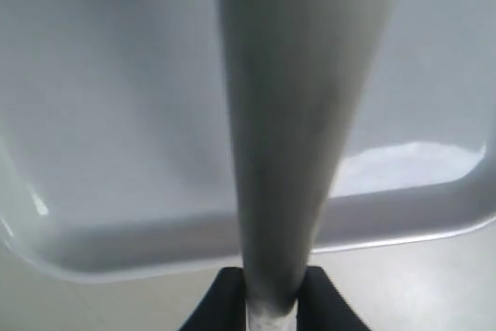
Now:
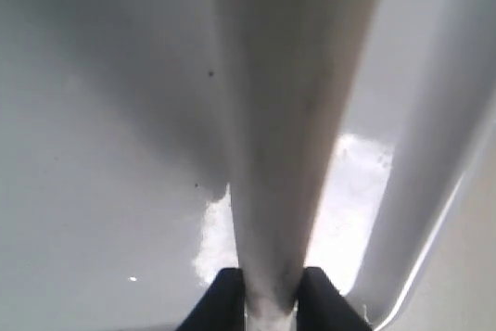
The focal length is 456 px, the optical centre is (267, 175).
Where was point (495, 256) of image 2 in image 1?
out of view
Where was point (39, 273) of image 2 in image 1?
[200, 126]
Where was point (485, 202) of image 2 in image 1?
out of view
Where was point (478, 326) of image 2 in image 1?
out of view
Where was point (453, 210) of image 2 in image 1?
out of view
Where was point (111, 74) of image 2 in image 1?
out of view
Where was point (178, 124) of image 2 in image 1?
out of view
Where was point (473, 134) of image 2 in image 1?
out of view
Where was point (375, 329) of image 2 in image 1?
out of view
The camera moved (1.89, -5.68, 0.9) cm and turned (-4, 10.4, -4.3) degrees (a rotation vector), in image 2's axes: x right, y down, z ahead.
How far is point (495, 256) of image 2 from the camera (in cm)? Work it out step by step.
Match in image 1: out of view, so can't triangulate
Depth by eye ≈ 17.6 cm
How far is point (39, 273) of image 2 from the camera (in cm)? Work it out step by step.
Match in image 1: (200, 126)
Lens distortion: small
Corrected for the turn = (200, 126) rotated by (4, -10.4, 4.3) degrees = (116, 82)
Parallax in y = 82 − 273 = -191 px
Pixels from centre = 82 − 175 = -93 px
Depth = (focal length × move down − pixels from centre × move ahead) ÷ parallax = (456 × (-5.68) − (-93) × 0.9) ÷ (-191) = (-2590.08 − (-83.7)) ÷ (-191) = -2506.38 ÷ (-191) = 13.1 cm
